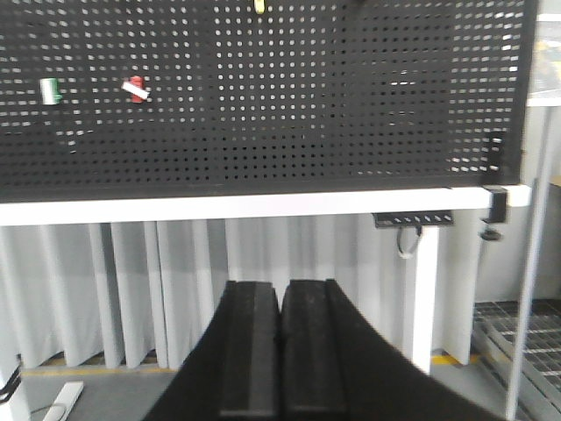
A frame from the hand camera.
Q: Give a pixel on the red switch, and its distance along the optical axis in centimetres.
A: (135, 90), 65 cm
